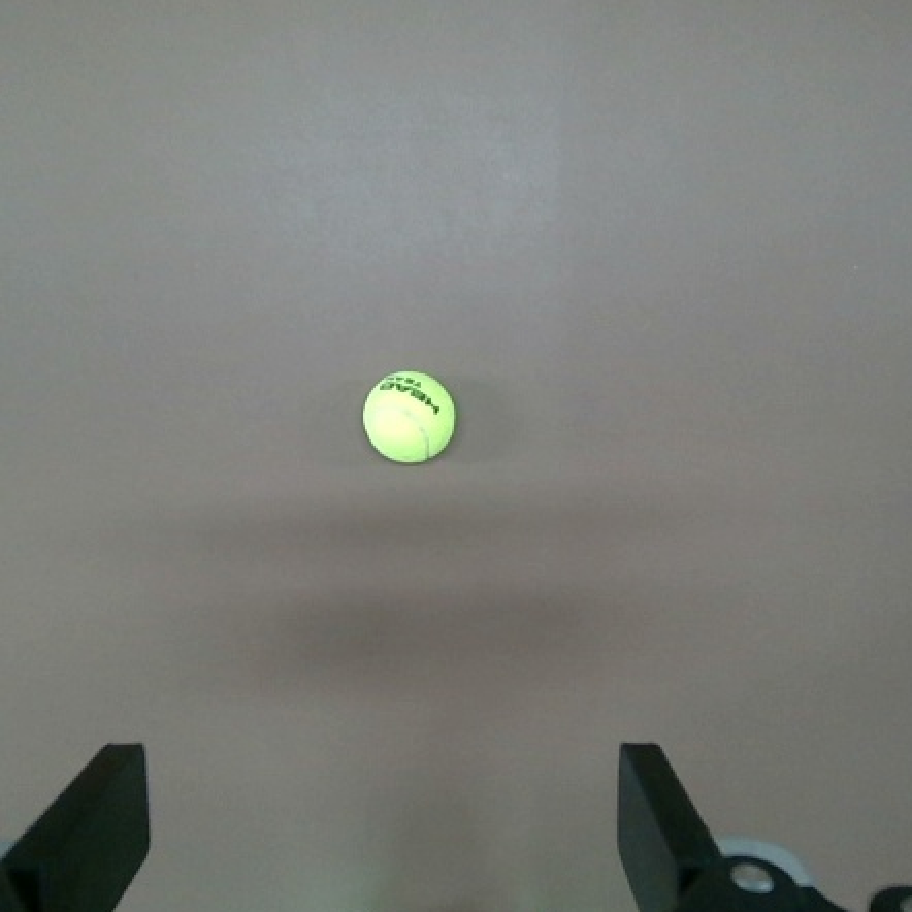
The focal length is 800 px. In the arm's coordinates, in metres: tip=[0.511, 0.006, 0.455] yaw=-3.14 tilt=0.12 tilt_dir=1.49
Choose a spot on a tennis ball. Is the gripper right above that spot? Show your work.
Tennis ball: pixel (409, 405)
Where the gripper would land: (426, 426)
Error right in the picture ~ -0.011 m
Error up in the picture ~ 0.015 m
Picture right, in the arm's axes = (cos(yaw), sin(yaw)) = (cos(-3.14), sin(-3.14)) = (-1.000, -0.002)
Picture up, in the arm's axes = (-sin(yaw), cos(yaw)) = (0.002, -1.000)
Move = error right * picture right + error up * picture up = -0.011 * (-1.000, -0.002) + 0.015 * (0.002, -1.000) = (0.011, -0.015) m
Goal = tip + move = (0.511, 0.006) + (0.011, -0.015) = (0.522, -0.009) m
Distance to move = sqrt(0.011**2 + (-0.015)**2) = 0.019 m
Lined up (within 0.02 m)? 0.019 < 0.02, so yes
